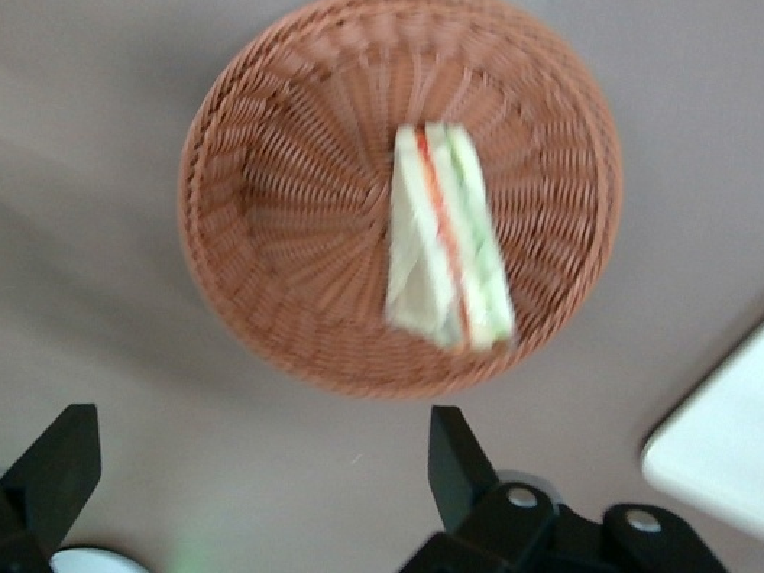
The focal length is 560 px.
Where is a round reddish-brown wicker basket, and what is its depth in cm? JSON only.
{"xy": [278, 197], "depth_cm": 42.1}
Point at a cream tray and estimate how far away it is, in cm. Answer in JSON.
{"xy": [719, 443], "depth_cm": 48.7}
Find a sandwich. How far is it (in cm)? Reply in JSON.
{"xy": [449, 239], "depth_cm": 34.2}
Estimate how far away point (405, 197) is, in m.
0.37
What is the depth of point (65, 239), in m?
0.46
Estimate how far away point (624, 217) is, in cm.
42.1
